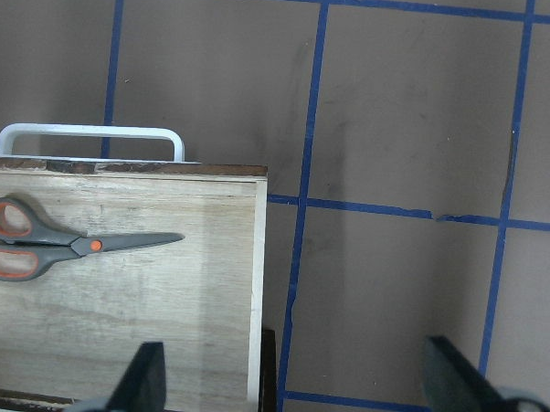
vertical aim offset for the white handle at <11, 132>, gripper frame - up 0.09 metres
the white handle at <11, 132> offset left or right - left 0.24 metres
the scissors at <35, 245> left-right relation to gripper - left
